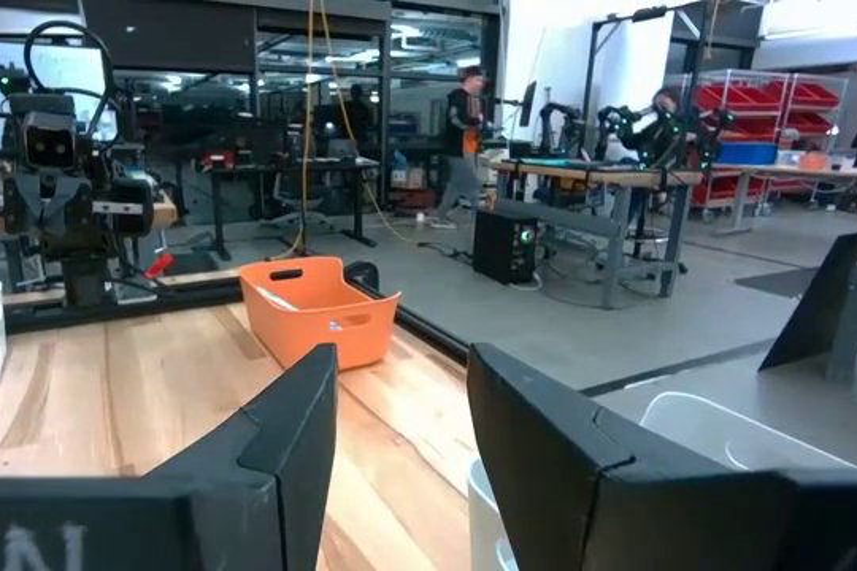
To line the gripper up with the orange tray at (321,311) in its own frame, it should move 5 centimetres left and 15 centimetres down.
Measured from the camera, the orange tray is 51 centimetres away.
